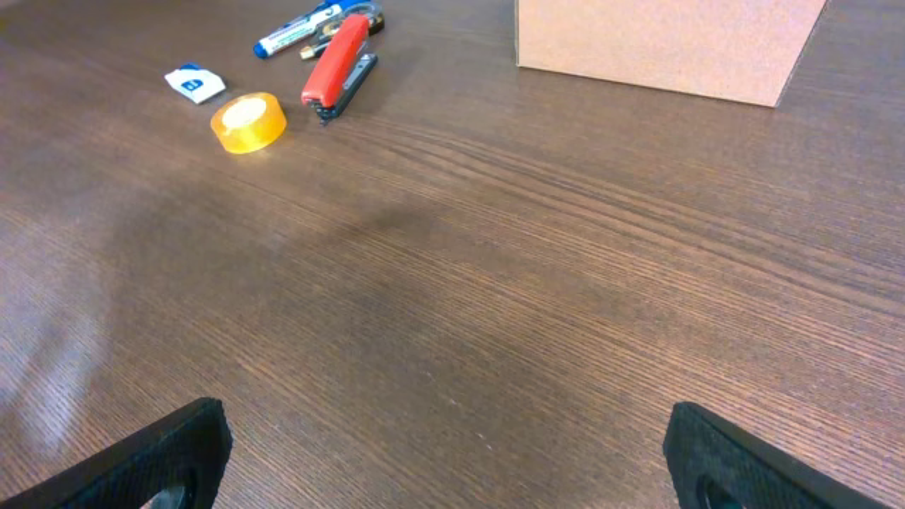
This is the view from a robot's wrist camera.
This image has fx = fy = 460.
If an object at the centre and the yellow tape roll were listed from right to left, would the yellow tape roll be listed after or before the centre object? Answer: after
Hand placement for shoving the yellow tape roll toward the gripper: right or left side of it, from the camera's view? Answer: left
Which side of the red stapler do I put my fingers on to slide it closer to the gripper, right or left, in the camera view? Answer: left
